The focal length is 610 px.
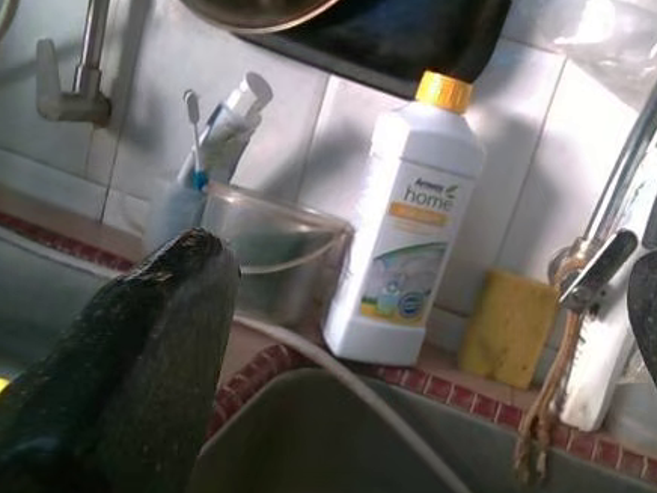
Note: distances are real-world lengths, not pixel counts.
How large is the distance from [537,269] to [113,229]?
0.407m

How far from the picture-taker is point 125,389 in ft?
0.208

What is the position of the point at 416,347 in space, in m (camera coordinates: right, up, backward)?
(0.071, -0.080, -0.479)

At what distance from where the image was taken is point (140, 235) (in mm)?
616

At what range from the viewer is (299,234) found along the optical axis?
457mm

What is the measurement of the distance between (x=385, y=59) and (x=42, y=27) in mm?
354

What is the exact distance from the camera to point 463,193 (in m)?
0.444

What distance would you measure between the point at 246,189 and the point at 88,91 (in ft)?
0.572

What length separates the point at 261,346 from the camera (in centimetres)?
45.8

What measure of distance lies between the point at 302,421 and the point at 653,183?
0.320 meters

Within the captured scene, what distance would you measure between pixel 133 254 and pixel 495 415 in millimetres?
345

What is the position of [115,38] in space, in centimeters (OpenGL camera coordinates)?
(-20.0, 19.7, -58.8)

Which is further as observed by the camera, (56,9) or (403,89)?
(56,9)

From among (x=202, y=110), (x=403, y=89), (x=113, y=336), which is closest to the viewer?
(x=113, y=336)

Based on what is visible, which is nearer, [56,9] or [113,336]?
[113,336]

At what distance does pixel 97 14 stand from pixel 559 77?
1.350 feet

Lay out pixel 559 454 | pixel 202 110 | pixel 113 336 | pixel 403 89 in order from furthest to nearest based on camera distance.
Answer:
pixel 202 110 → pixel 403 89 → pixel 559 454 → pixel 113 336

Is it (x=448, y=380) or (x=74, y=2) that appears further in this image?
(x=74, y=2)

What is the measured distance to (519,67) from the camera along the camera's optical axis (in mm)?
485

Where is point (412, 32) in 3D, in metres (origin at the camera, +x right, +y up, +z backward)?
(0.066, 0.166, -0.462)

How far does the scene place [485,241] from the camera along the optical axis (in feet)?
1.702

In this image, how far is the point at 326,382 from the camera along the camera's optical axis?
47.1cm

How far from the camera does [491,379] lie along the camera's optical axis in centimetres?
50.5
